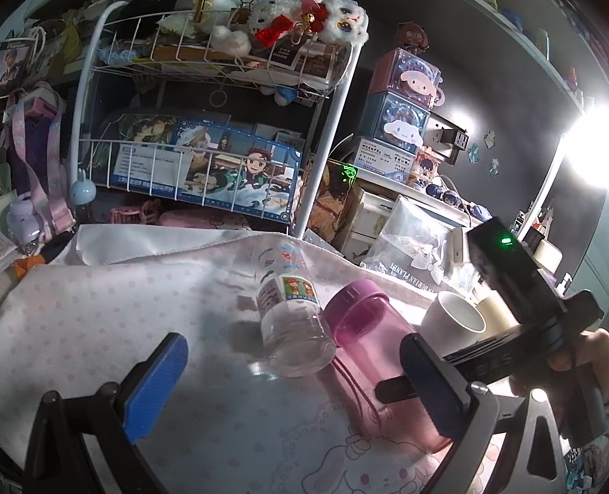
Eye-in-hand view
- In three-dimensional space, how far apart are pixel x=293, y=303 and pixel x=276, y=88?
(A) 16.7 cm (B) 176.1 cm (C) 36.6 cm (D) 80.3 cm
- C
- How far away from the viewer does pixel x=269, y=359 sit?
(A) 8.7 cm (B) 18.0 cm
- B
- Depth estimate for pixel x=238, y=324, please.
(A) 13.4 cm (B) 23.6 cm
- B
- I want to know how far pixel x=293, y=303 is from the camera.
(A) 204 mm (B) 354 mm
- A
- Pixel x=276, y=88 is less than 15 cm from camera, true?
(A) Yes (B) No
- B
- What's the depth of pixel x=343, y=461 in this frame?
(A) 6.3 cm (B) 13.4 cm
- B
